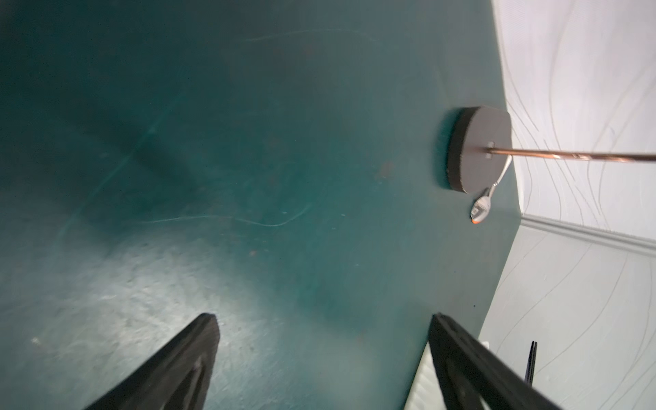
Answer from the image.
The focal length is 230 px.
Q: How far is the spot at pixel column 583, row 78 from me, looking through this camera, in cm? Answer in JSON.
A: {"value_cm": 36.3}
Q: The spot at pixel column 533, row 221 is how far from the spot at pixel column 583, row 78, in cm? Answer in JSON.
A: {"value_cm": 52.3}
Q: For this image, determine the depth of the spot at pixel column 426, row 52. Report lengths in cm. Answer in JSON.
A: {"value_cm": 24.4}
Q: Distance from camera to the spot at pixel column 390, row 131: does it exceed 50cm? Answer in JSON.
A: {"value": false}
